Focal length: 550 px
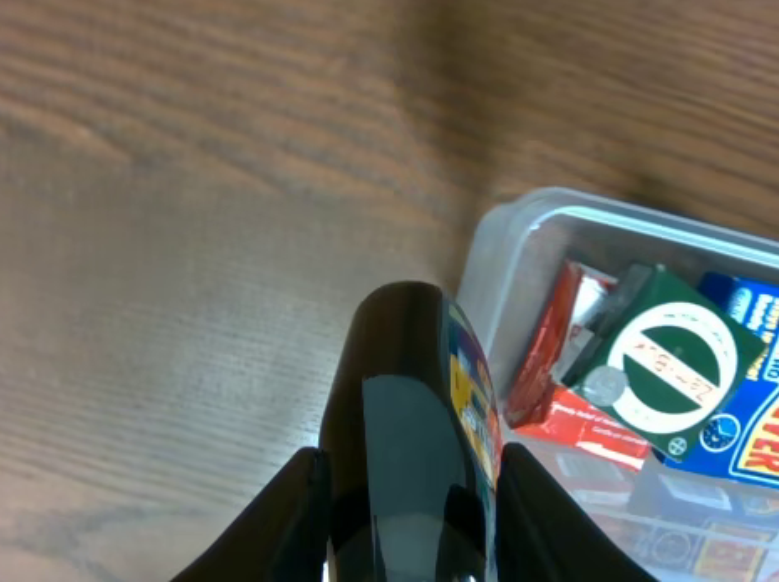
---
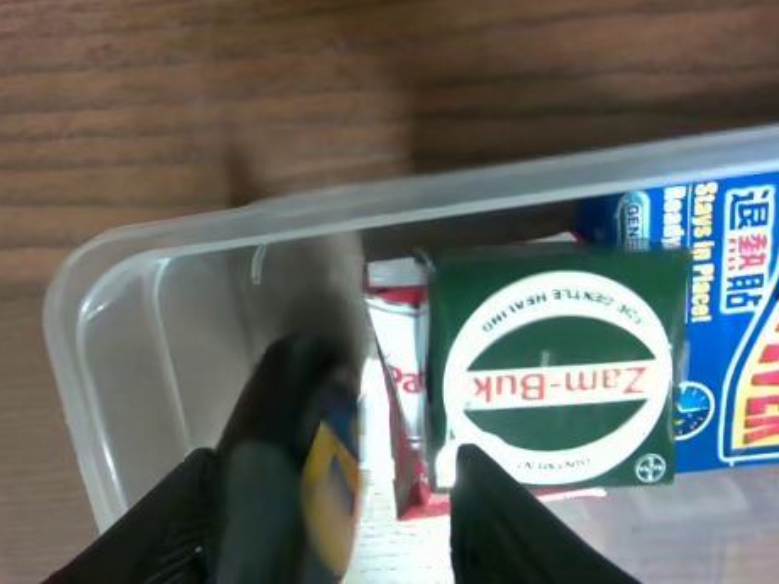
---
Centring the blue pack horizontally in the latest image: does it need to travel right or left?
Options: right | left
left
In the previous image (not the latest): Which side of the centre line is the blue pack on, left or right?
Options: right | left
right
